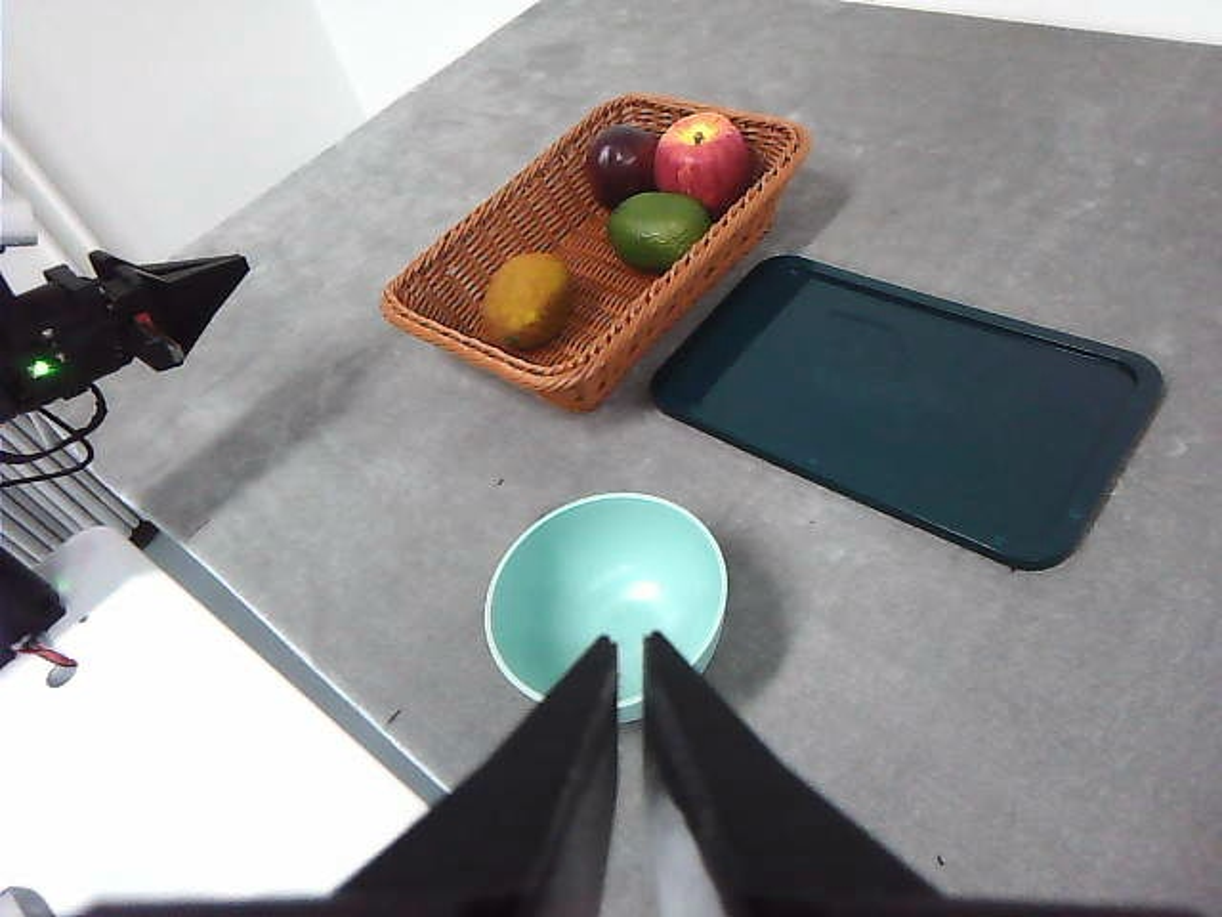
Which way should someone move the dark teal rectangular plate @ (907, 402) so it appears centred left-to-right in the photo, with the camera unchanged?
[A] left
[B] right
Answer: A
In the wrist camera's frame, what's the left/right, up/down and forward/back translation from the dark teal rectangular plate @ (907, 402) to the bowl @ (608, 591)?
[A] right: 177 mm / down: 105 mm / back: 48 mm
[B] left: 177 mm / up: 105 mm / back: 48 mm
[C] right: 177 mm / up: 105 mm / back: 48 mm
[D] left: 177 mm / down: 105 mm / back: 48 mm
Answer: D
